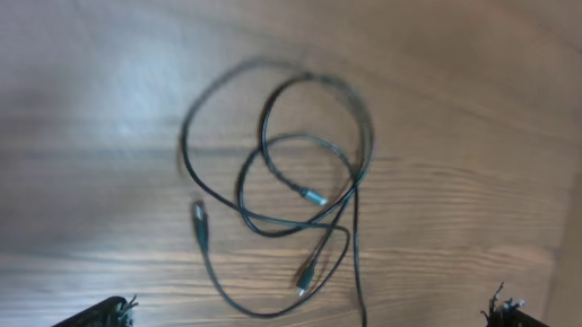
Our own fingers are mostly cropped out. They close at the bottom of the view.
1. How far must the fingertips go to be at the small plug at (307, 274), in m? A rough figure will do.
I'd put it at 0.32 metres.
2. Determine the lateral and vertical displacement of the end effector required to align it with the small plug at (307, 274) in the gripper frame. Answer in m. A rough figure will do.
It's 0.01 metres left and 0.19 metres down in the gripper's frame.
